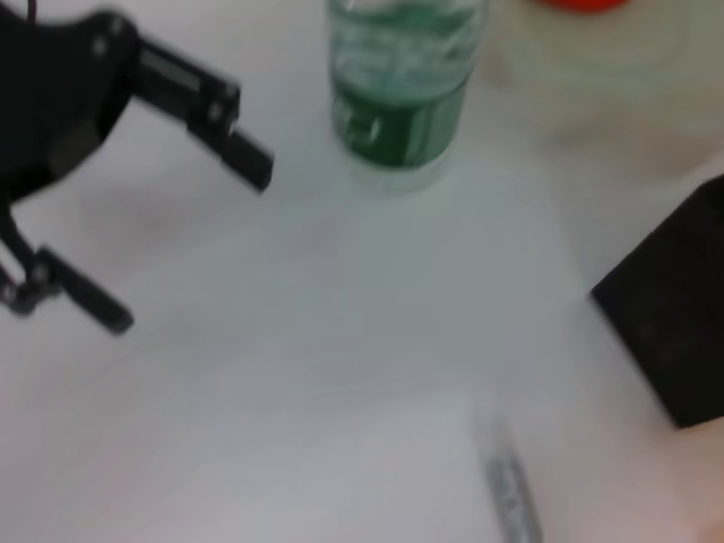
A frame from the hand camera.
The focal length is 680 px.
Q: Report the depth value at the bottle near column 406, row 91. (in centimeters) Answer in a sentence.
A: Seen from the camera, the bottle near column 406, row 91 lies at a depth of 25.5 cm.
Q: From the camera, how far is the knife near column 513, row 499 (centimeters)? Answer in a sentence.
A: The knife near column 513, row 499 appears at a camera distance of 28.2 cm.
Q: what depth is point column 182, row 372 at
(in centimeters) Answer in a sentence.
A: Point column 182, row 372 is at a depth of 30.4 cm.
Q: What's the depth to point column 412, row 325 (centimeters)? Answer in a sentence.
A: Along the camera's viewing axis, point column 412, row 325 is 31.6 cm out.
